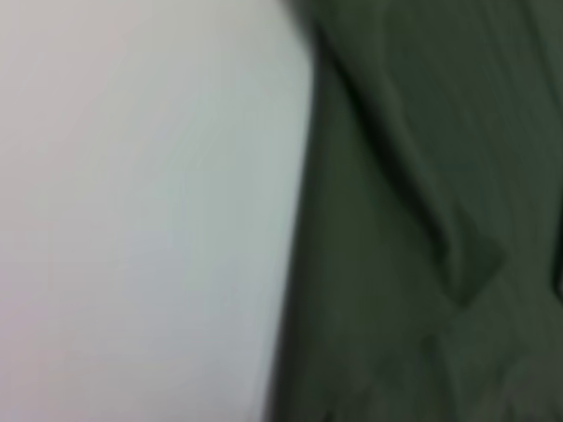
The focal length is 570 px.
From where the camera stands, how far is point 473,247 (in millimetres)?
361

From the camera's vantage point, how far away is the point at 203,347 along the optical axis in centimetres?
20.0

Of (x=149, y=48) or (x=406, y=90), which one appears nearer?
(x=149, y=48)

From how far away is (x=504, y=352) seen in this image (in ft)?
1.205

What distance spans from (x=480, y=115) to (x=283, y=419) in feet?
0.935

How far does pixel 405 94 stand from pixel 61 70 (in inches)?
8.49

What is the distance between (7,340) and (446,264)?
0.245m

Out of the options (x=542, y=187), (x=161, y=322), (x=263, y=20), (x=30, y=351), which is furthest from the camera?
(x=542, y=187)

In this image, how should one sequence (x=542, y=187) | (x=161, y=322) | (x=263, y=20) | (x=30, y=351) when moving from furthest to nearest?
1. (x=542, y=187)
2. (x=263, y=20)
3. (x=161, y=322)
4. (x=30, y=351)

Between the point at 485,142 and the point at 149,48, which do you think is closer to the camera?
the point at 149,48

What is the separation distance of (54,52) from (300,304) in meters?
0.133

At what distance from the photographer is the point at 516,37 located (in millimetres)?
509

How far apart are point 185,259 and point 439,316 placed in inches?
6.79

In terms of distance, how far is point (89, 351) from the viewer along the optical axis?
6.61 inches

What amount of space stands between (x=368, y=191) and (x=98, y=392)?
171mm

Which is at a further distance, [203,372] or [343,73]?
[343,73]

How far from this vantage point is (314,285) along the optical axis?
0.812 feet

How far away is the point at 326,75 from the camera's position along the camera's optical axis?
28.7cm

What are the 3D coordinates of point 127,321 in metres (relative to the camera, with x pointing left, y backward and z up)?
(0.049, -0.179, -0.035)

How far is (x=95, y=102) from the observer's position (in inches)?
7.39

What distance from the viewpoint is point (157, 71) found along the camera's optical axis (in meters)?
0.210

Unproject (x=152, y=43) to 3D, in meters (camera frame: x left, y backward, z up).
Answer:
(0.047, -0.211, 0.062)

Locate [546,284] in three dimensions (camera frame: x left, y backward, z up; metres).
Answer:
(-0.207, -0.447, -0.058)
